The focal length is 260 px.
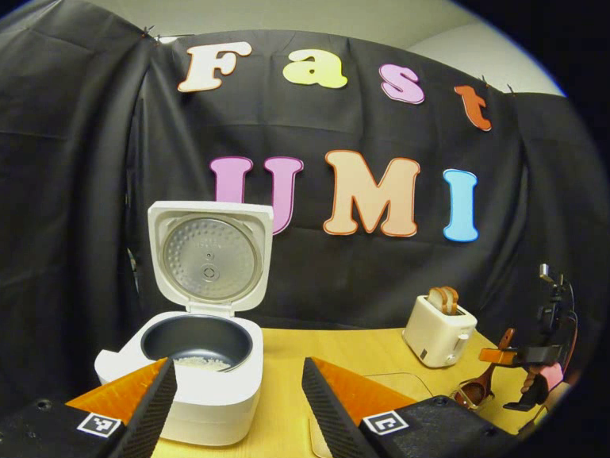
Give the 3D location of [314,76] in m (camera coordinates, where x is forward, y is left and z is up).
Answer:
(0.743, -0.075, 0.603)

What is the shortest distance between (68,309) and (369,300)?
0.953m

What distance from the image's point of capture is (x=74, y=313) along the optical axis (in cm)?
46.0

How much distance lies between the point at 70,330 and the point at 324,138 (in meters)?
1.022

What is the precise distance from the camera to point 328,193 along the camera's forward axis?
2.561ft

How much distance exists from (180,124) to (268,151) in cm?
31.5

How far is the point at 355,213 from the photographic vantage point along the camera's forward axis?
795 millimetres

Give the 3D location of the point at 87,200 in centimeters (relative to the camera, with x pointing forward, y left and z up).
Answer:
(52.0, 60.1, 11.4)

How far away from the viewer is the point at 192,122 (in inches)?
28.53

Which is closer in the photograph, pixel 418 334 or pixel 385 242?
pixel 418 334

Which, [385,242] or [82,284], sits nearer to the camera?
[82,284]

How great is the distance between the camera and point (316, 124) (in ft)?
2.489

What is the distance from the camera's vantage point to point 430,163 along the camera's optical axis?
79.4cm

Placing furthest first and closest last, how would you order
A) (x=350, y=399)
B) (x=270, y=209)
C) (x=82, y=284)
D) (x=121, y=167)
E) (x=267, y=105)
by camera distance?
(x=267, y=105)
(x=121, y=167)
(x=82, y=284)
(x=270, y=209)
(x=350, y=399)

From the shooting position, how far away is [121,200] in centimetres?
62.9

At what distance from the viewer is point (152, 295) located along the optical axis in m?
0.702

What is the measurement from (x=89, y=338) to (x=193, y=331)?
0.475 metres

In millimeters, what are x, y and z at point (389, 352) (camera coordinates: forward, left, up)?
(616, -262, -376)

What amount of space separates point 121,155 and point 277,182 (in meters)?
0.508

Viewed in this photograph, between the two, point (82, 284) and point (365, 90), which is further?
point (365, 90)

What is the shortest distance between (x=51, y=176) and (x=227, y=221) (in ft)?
1.627

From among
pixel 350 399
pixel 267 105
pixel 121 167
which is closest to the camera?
pixel 350 399

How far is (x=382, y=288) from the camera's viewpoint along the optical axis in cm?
82.9
